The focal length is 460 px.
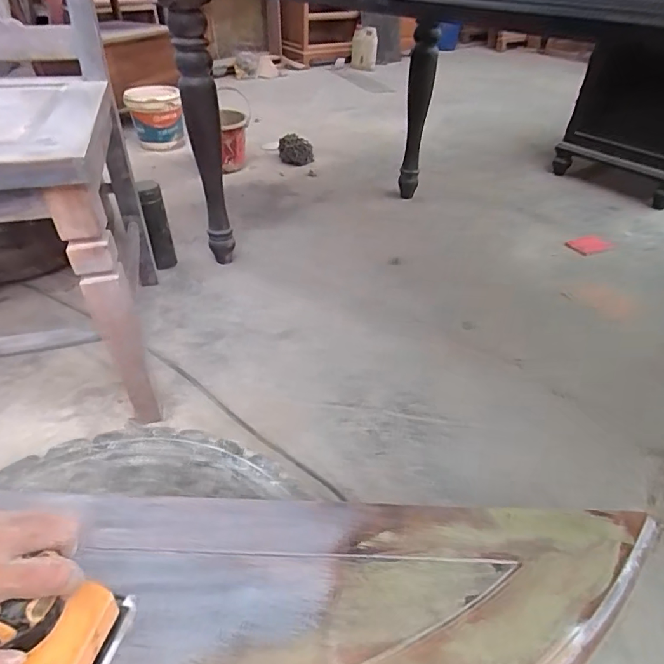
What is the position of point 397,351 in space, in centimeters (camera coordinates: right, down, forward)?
(13.9, 4.1, 97.5)

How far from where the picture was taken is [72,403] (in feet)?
2.784

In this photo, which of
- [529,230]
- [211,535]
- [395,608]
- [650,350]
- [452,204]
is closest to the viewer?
[395,608]

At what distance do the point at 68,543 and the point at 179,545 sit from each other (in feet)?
0.505

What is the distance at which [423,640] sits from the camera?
386mm

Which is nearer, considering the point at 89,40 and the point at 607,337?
the point at 89,40

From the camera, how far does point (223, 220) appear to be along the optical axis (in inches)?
47.32

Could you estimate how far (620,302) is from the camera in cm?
109.2

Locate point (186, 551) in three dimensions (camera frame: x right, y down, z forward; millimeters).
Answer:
(-142, 214, 448)

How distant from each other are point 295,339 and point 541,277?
25.48 inches

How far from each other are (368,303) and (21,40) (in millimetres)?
849

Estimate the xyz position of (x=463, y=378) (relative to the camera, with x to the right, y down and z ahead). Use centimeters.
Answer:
(26.2, 9.2, 91.5)

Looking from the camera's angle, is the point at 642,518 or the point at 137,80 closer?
the point at 642,518

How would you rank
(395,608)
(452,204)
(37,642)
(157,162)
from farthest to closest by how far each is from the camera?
(157,162) > (452,204) > (395,608) > (37,642)

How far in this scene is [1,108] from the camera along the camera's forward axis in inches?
27.36

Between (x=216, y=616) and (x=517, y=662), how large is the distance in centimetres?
25.2

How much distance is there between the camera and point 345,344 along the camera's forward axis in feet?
3.261

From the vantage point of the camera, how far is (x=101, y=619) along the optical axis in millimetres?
346

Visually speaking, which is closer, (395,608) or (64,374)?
(395,608)

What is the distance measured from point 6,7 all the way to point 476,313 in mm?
1091

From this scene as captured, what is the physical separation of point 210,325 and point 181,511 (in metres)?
0.598

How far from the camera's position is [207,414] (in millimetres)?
850

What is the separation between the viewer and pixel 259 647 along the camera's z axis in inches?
14.87
